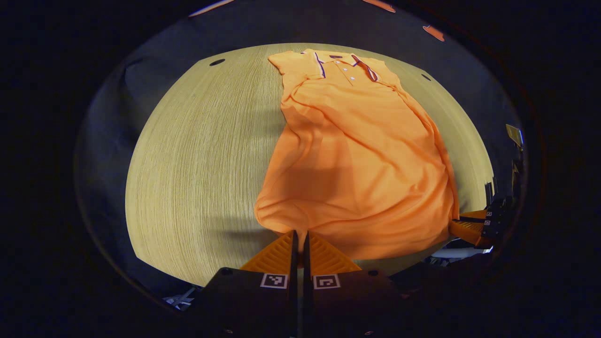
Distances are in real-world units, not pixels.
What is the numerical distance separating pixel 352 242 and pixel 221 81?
41.7 centimetres

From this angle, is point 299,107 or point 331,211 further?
point 299,107

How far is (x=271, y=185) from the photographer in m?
0.163

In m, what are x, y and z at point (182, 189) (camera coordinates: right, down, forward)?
(-0.168, 0.028, 0.167)

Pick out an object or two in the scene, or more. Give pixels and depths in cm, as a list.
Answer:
- wood-grain table (197, 159): 18.2 cm
- polo shirt (357, 155): 18.0 cm

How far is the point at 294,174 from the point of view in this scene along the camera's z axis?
16.5cm

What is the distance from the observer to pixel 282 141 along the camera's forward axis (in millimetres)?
191

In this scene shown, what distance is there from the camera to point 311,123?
0.196 metres

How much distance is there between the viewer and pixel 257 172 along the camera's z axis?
0.586 feet

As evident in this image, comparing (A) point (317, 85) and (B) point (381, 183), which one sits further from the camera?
(A) point (317, 85)

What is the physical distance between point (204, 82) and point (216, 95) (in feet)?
0.370

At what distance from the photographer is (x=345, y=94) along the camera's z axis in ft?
0.728

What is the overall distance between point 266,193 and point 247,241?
0.229ft

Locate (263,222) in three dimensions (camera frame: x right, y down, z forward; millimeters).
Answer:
(-40, 62, 153)

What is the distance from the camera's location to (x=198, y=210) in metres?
0.160

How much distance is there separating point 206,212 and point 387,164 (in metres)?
0.246

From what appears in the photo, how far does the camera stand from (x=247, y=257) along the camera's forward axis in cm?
14.4

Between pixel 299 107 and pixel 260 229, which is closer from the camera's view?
pixel 260 229
